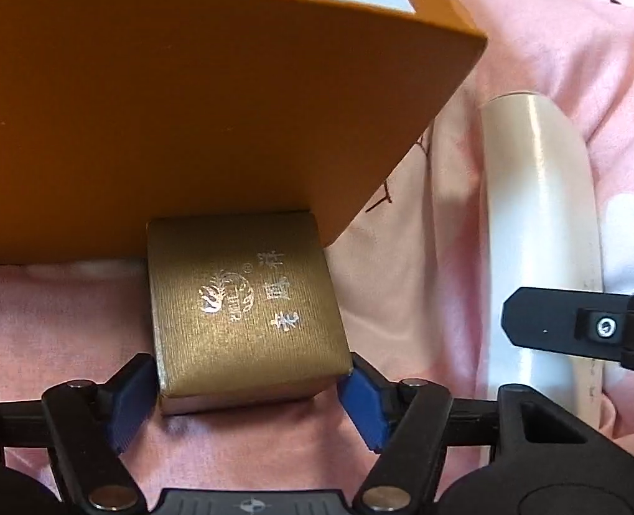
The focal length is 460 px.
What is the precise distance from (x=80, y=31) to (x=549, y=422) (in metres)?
0.120

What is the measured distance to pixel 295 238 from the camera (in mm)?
152

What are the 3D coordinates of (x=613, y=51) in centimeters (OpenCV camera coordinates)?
(13.9, -9.1, 16.6)

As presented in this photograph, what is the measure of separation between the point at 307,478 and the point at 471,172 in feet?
0.476

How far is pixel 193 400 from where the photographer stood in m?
0.128

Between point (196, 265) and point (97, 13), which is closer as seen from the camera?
point (97, 13)

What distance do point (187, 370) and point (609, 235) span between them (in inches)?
6.07

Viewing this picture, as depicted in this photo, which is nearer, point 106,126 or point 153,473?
point 106,126

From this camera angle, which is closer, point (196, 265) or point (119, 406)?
point (119, 406)

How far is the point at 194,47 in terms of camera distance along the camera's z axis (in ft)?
0.272

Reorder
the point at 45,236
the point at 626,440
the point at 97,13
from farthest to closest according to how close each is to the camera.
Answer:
the point at 626,440 > the point at 45,236 > the point at 97,13

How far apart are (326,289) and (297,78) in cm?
7.1

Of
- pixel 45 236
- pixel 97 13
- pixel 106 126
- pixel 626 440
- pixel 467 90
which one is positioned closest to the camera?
pixel 97 13

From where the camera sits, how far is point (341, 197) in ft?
0.508

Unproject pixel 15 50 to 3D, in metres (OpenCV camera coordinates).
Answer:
(-0.056, -0.040, 0.069)

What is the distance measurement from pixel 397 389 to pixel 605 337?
5.9 cm

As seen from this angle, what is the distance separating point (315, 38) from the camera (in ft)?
0.289

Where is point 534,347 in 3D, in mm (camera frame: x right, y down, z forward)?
(66, 27, 127)

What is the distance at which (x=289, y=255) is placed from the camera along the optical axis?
14.9cm

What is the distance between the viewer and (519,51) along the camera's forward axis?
0.620 ft

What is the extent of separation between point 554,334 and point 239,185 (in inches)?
3.99

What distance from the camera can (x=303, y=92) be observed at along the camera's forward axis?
0.104 meters

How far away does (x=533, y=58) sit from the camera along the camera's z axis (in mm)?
182
